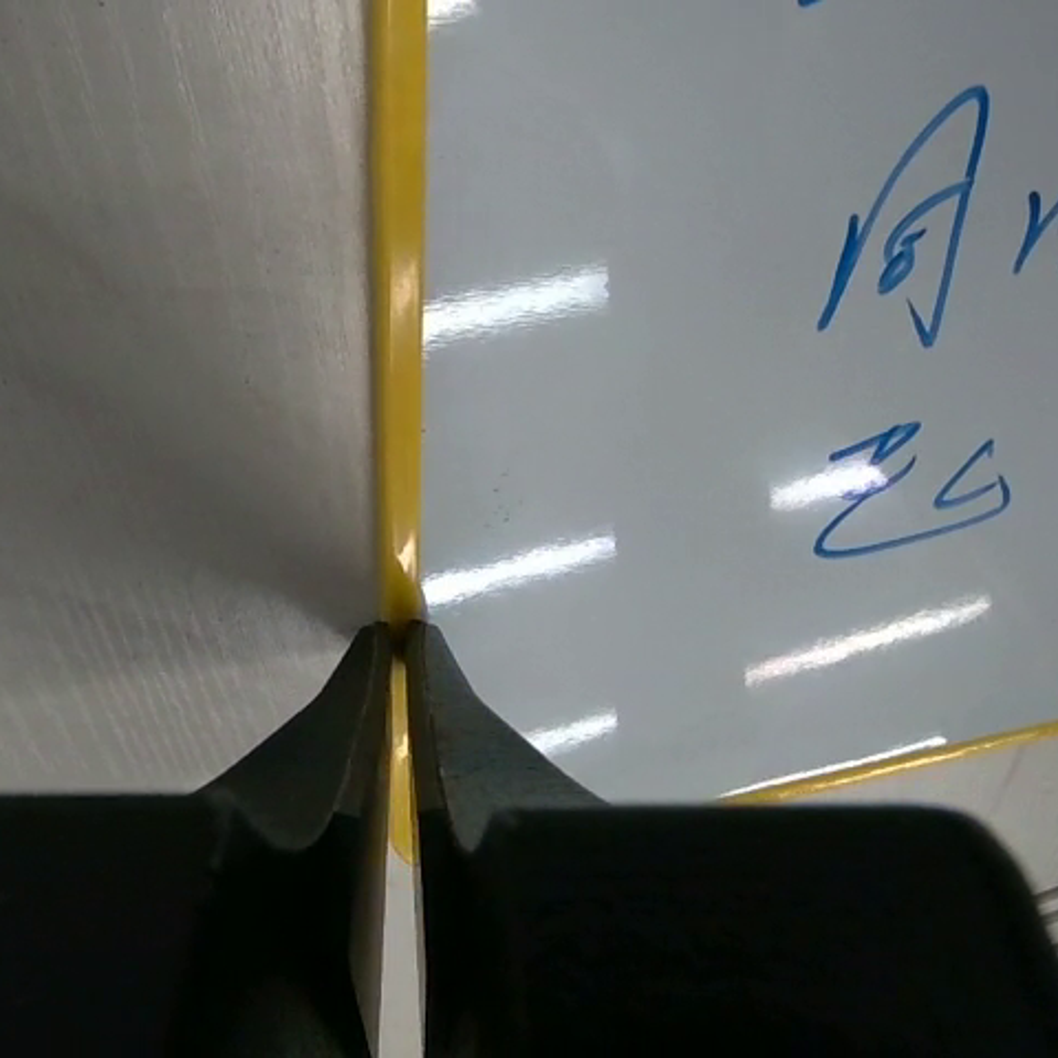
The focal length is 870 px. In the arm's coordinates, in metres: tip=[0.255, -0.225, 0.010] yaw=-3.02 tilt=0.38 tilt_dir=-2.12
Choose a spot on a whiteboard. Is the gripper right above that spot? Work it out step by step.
Whiteboard: pixel (768, 318)
Going straight down, the gripper lands at: (390, 618)
Error right in the picture ≈ 0.063 m
Error up in the picture ≈ 0.051 m
Picture right, in the arm's axes = (cos(yaw), sin(yaw)) = (cos(-3.02), sin(-3.02)) = (-0.993, -0.121)
Picture up, in the arm's axes = (-sin(yaw), cos(yaw)) = (0.121, -0.993)
Move = error right × picture right + error up × picture up = 0.063 × (-0.993, -0.121) + 0.051 × (0.121, -0.993) = (-0.056, -0.058) m
Target = tip + move = (0.255, -0.225) + (-0.056, -0.058) = (0.199, -0.283) m
Length of the move = √((-0.056)² + (-0.058)²) = 0.081 m
Lined up (within 0.02 m)? 0.081 ≥ 0.02, so no
